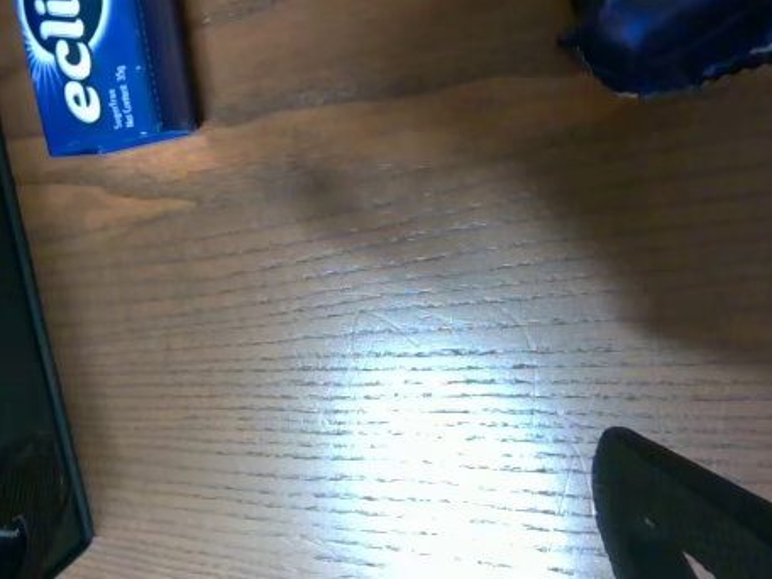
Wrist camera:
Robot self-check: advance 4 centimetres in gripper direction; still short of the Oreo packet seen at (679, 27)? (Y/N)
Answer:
N
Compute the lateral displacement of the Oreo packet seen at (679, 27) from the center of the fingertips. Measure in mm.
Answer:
60 millimetres right
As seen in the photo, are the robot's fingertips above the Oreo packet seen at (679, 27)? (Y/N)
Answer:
N
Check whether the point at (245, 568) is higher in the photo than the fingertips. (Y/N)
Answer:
N
